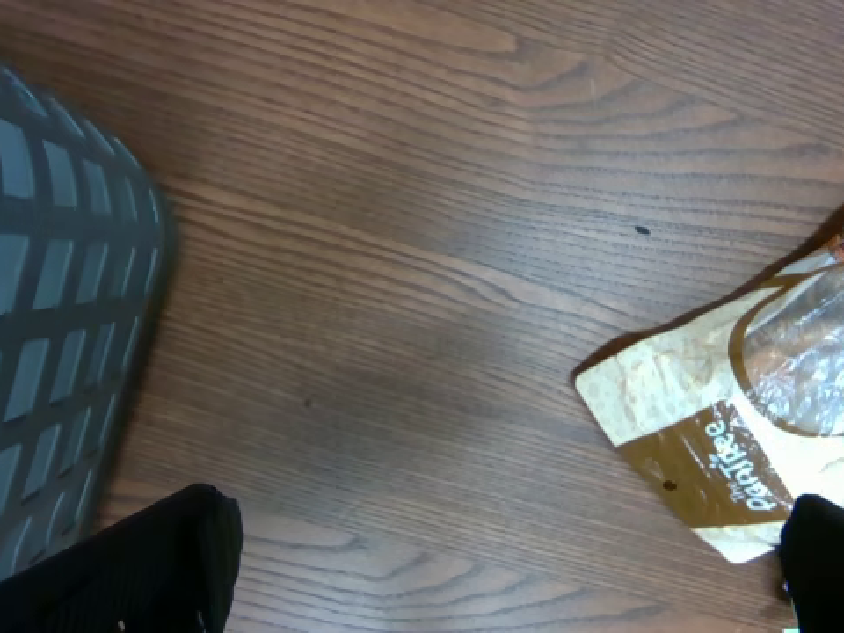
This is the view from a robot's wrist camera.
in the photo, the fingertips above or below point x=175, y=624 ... above
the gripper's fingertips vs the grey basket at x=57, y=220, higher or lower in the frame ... lower
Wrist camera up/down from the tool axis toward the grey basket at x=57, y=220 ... up
